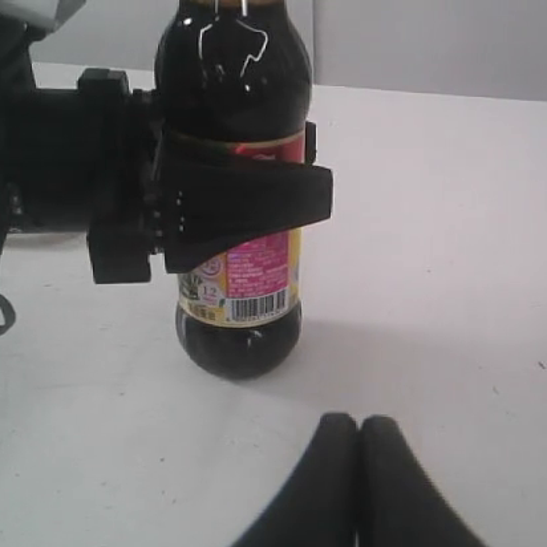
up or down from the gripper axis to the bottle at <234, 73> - Up
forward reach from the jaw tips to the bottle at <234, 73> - 15.6 centimetres
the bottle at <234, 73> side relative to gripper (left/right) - Left
